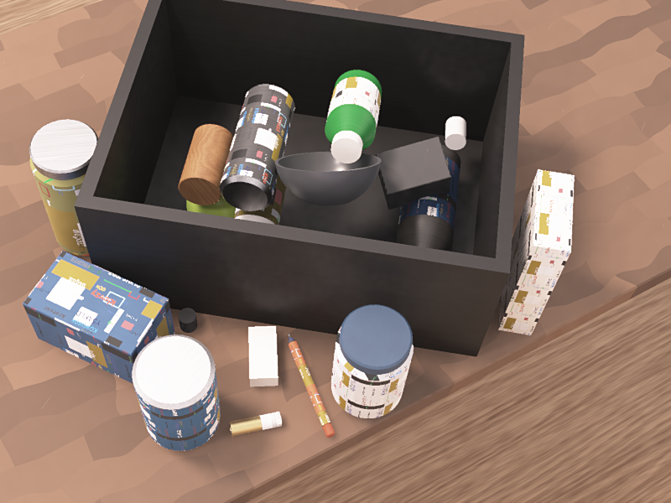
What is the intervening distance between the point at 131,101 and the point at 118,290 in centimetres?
19.0

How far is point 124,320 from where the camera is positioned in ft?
3.074

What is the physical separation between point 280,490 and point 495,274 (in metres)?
1.090

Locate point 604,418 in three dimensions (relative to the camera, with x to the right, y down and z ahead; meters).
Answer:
(0.541, 0.337, 1.963)

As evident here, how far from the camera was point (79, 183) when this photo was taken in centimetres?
94.9

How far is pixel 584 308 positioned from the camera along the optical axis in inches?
41.66

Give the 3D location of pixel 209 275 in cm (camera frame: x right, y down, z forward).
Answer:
(-12.4, 2.4, 96.0)

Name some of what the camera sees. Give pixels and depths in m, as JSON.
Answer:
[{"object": "box", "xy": [538, 251], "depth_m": 0.904}, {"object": "can", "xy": [257, 147], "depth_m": 0.960}]

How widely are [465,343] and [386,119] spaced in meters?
0.309

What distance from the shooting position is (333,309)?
98.1 cm

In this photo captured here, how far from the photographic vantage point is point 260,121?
98.1 cm

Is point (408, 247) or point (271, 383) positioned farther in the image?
point (271, 383)

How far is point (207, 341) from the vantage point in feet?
3.324

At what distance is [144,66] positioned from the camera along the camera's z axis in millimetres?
1009

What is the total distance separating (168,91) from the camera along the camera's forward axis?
1130 millimetres

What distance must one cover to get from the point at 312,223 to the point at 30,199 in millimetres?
318

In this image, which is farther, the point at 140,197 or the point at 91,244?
the point at 140,197

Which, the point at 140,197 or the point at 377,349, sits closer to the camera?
the point at 377,349
